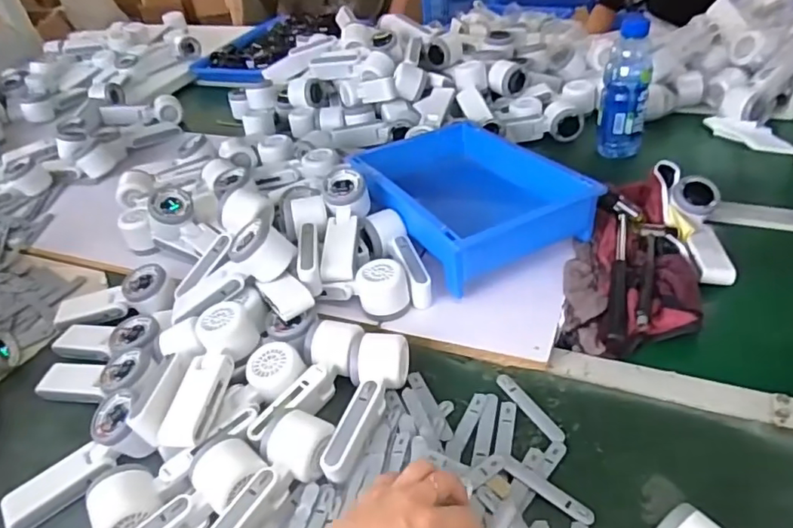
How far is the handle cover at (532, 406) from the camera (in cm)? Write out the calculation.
Edge pixels: (498, 376), (563, 443)
Physical size parallel to the image plane ≈ 9.4 cm
Size in the image = sqrt((563 - 498)^2 + (443 - 376)^2) = 93 px
Focal length ≈ 560 px
Depth = focal length * physical size / size in the image = 560 * 9.4 / 93 = 56.6 cm
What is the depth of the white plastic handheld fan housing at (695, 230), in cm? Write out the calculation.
Edge pixels: (676, 163), (707, 285)
Physical size parallel to the image plane ≈ 16.1 cm
Size in the image = sqrt((707 - 676)^2 + (285 - 163)^2) = 126 px
Depth = focal length * physical size / size in the image = 560 * 16.1 / 126 = 71.6 cm
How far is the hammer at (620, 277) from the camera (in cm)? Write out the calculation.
Edge pixels: (615, 193), (619, 345)
Physical size parallel to the image plane ≈ 18.5 cm
Size in the image = sqrt((619 - 615)^2 + (345 - 193)^2) = 152 px
Depth = focal length * physical size / size in the image = 560 * 18.5 / 152 = 68.2 cm
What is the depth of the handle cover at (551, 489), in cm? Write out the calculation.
Edge pixels: (505, 460), (593, 523)
Physical size parallel to the image plane ≈ 9.5 cm
Size in the image = sqrt((593 - 505)^2 + (523 - 460)^2) = 108 px
Depth = focal length * physical size / size in the image = 560 * 9.5 / 108 = 49.3 cm
